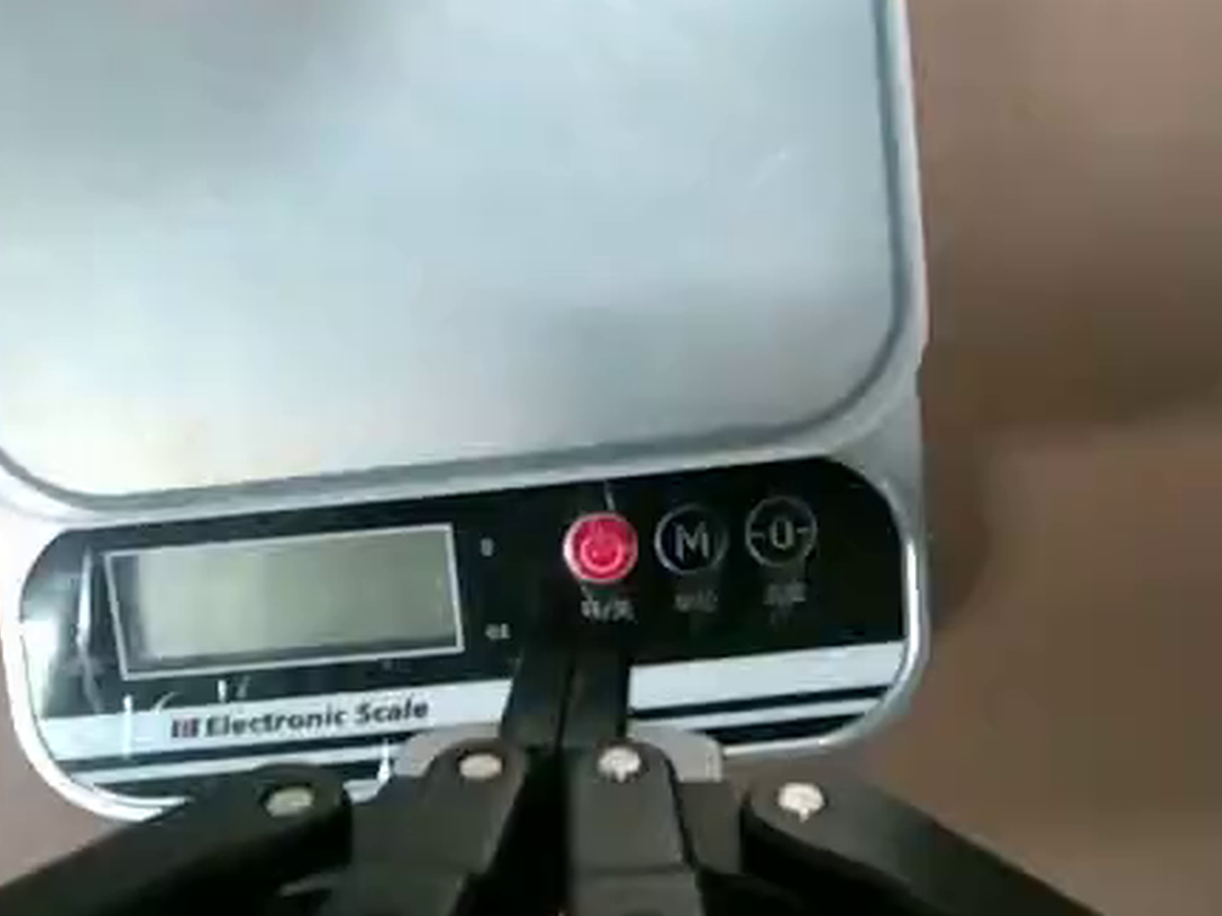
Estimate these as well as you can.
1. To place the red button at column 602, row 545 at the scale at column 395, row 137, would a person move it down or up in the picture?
up
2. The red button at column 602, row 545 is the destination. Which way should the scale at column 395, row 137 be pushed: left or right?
right
